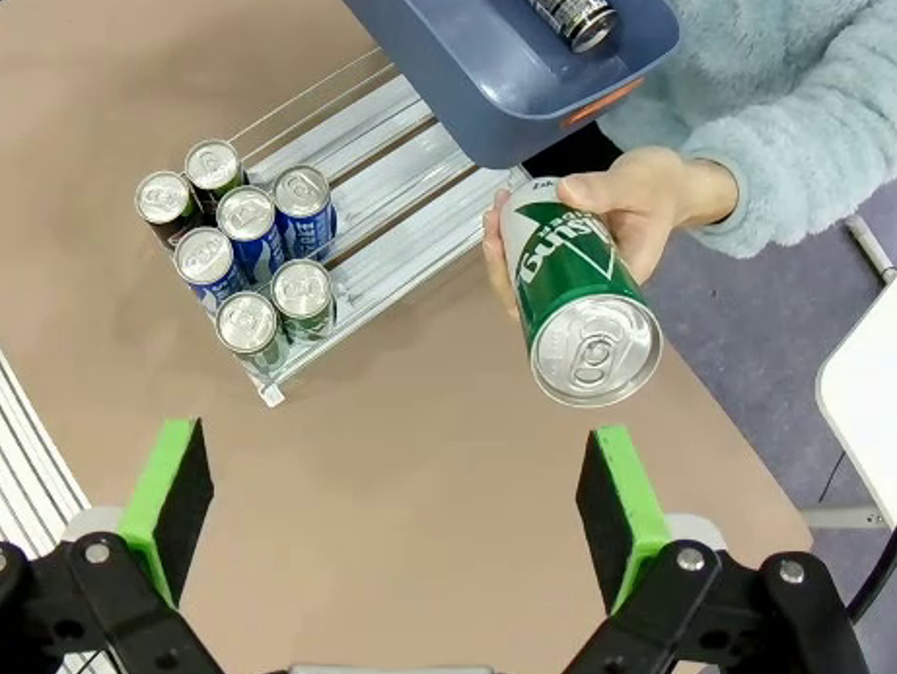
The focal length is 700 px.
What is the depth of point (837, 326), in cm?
171.2
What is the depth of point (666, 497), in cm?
67.2
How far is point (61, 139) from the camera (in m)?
0.780
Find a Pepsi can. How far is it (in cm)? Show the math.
Location: (302, 197)
Edges: (278, 220), (333, 207)
Apparent size = √((333 − 278)² + (220 − 207)²) = 57 px
Real size ≈ 5.0 cm
Depth = focal length × real size ÷ apparent size = 700 × 5.0 ÷ 57 = 61.4 cm
